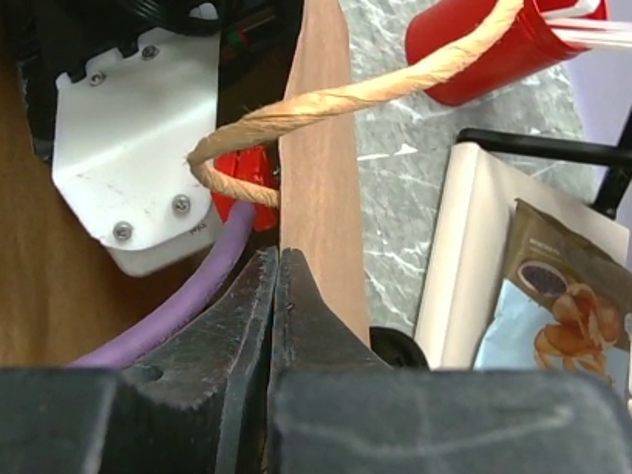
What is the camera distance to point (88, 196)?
176mm

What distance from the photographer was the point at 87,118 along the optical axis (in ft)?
0.610

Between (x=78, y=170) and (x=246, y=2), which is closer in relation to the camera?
(x=78, y=170)

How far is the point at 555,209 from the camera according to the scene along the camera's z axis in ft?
2.070

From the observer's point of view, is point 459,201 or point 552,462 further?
point 459,201

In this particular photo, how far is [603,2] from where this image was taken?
0.530 meters

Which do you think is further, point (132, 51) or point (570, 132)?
point (570, 132)

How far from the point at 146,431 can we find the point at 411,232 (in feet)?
1.789

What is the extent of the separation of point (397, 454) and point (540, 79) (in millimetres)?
754

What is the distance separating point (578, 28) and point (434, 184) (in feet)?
0.622

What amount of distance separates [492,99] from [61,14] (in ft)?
1.780

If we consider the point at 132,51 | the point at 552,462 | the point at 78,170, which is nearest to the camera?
the point at 552,462

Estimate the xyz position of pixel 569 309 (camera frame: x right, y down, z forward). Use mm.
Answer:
(235, 67, 577)

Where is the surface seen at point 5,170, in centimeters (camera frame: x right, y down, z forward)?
(-13.4, -2.9, 25.6)

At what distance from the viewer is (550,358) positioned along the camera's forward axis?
22.43 inches

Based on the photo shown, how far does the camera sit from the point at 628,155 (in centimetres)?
56.6

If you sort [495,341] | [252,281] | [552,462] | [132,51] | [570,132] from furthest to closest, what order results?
[570,132] → [495,341] → [132,51] → [252,281] → [552,462]

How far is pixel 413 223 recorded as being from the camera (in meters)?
0.580

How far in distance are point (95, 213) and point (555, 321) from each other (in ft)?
1.620

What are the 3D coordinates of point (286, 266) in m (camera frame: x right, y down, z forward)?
(-0.006, 0.006, 0.128)

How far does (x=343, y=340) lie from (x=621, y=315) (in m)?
0.591

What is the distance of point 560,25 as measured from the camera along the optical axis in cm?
50.6

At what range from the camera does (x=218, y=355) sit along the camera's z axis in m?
0.084
